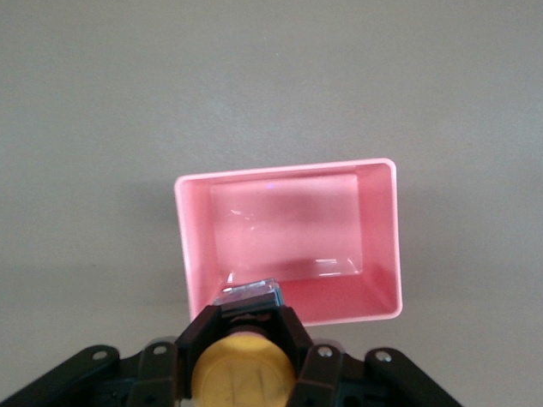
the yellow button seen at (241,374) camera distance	11.3 centimeters.
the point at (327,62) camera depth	27.9 centimeters.
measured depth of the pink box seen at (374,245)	26.4 centimeters.
